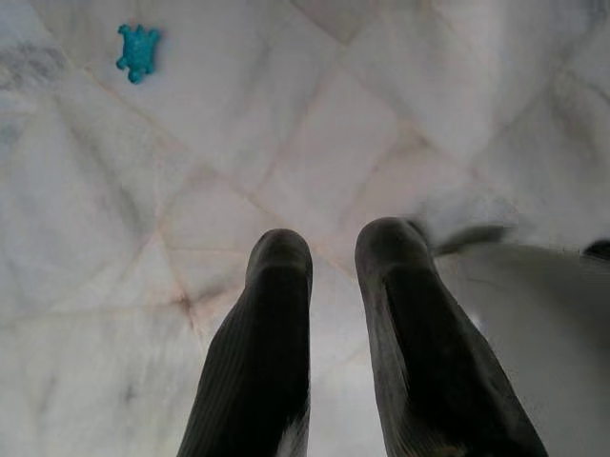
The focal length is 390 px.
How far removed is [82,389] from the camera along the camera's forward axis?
74.5 cm

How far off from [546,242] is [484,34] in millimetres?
329

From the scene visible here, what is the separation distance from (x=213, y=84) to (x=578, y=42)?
0.554 metres

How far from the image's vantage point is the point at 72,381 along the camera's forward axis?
2.451ft

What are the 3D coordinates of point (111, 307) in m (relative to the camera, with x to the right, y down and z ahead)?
(-0.358, 0.146, 0.713)

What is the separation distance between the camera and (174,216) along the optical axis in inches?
26.44

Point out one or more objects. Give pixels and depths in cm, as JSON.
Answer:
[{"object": "pale marble floor", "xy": [315, 125], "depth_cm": 61.9}]

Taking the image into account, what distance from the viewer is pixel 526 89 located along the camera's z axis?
58.0cm

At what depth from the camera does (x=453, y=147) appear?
0.597 m

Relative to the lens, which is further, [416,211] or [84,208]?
[84,208]

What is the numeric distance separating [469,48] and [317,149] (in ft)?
0.891

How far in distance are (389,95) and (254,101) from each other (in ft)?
0.697

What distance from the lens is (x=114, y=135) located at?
0.671m

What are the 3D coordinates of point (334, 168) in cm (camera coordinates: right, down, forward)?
(4.2, -9.5, 62.3)

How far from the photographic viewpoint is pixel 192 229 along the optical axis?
670mm

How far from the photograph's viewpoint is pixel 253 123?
63.2cm

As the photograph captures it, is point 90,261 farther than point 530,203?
Yes
